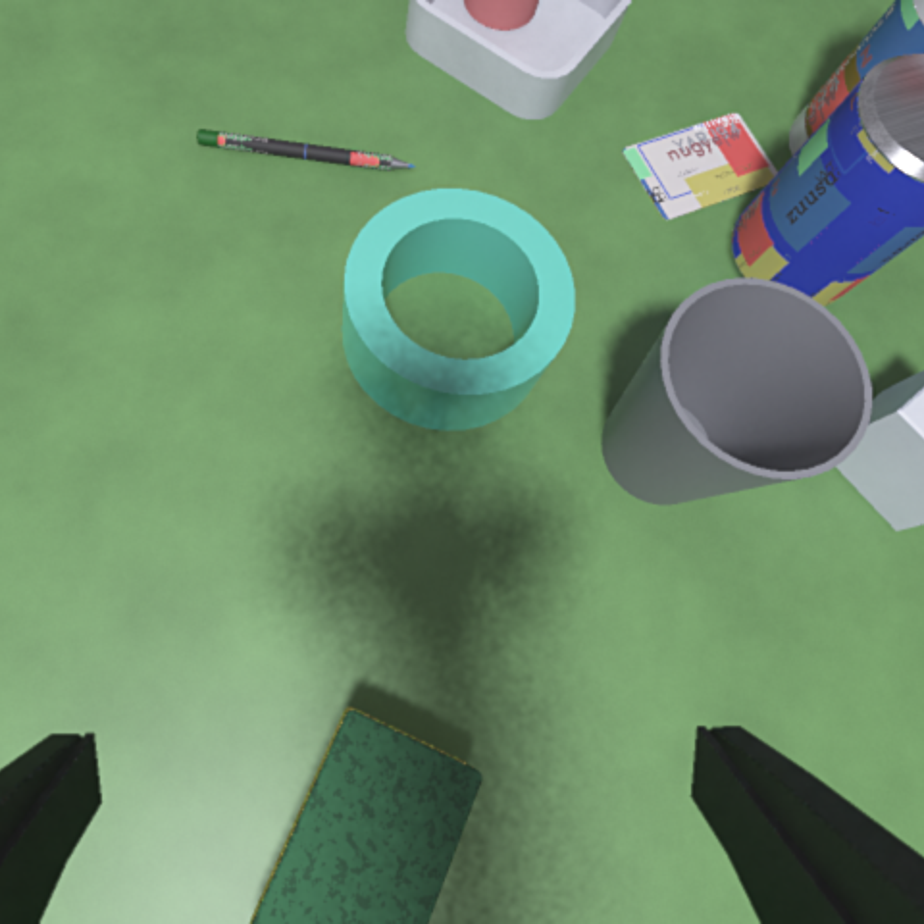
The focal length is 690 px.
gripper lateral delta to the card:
Right 188mm.
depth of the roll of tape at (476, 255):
366mm.
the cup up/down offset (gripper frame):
Up 23mm.
